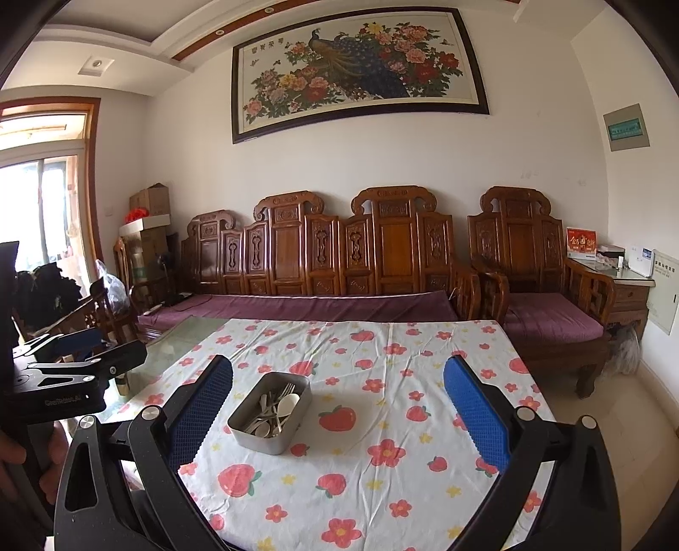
The spot at (495, 229) is at a depth of one hundred thirty-five centimetres.
The range from the camera to the spot at (551, 299) is one hundred twelve centimetres.
Between the spot at (206, 292) and the spot at (375, 481), the one that lies farther from the camera is the spot at (206, 292).
Along the camera's viewing axis, the spot at (212, 127) is one hundred sixty-seven centimetres out.
